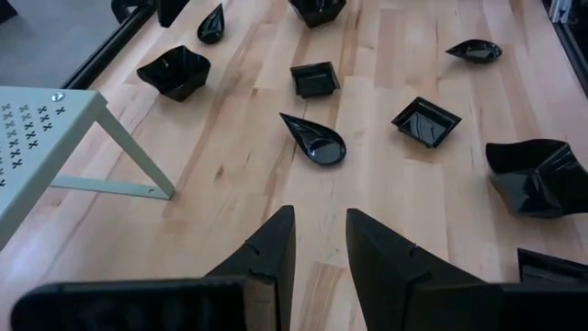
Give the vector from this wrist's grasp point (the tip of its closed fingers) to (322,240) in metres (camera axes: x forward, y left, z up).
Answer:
(0.195, -0.017, -0.054)

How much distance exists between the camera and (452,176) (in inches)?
13.17

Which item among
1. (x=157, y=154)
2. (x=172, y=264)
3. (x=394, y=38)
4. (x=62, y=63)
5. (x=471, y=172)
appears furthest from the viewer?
(x=62, y=63)

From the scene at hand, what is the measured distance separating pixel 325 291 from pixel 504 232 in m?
0.19

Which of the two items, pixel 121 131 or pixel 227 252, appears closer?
pixel 121 131

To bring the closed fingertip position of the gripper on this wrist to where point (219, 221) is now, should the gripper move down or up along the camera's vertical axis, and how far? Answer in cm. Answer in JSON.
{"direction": "down", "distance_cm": 3.8}

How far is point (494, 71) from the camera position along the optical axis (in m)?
0.43

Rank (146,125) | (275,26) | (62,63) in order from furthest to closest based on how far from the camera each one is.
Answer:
(62,63) > (275,26) > (146,125)

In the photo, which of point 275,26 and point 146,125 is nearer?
point 146,125

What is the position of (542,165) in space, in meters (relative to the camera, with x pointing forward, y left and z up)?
(0.291, -0.243, 0.003)

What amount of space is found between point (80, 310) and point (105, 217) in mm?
360

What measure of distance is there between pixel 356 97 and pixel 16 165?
363 mm

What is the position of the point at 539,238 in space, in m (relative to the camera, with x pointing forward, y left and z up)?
(0.288, -0.238, -0.068)

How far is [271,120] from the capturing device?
404 millimetres

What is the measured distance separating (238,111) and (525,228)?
364 millimetres

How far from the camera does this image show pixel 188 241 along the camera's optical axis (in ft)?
1.03

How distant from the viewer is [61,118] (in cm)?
21.3

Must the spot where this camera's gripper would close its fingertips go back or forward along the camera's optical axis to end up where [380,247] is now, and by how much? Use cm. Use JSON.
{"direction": "back", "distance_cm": 3.6}

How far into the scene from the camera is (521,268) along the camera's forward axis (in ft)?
0.87

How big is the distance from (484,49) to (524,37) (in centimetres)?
9.5

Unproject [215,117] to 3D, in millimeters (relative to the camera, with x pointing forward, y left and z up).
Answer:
(417, 114, 72)

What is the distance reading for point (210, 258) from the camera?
0.992 feet

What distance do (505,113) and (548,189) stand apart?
0.14m

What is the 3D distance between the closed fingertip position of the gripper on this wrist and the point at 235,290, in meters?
0.08

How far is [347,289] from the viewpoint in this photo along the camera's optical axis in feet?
0.91

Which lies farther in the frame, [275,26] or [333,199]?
[275,26]

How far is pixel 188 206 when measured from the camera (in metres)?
0.34
